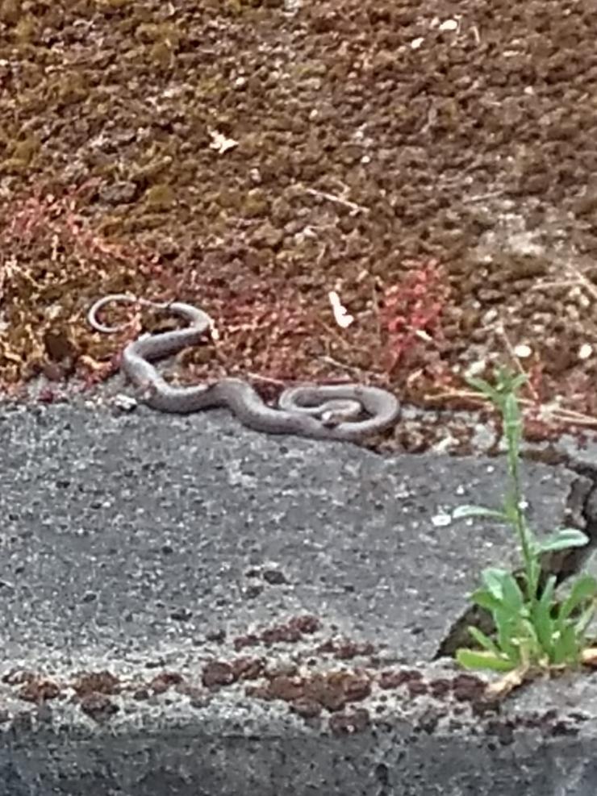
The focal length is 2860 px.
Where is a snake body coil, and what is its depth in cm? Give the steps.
Location: (240, 395)
Edge pixels: (89, 322), (392, 424)
Span in pixels = sqrt((392 - 89)**2 + (424 - 322)**2) = 320 px
True span ~ 18.0 cm
Depth = focal length * true span / span in pixels = 2860 * 18.0 / 320 = 160.9 cm
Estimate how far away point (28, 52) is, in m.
1.97
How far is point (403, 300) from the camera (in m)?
1.68
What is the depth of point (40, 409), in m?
1.64
